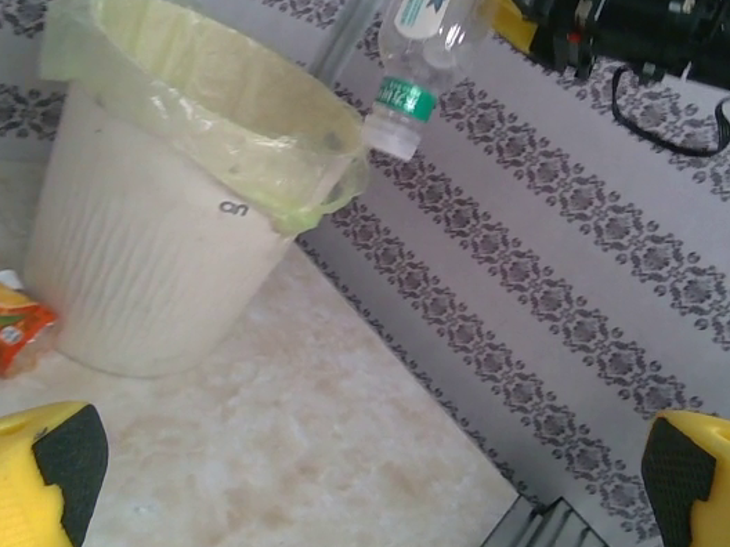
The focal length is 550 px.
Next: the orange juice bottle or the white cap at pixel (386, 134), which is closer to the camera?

The white cap

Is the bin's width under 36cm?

Yes

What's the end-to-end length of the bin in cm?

37.0cm

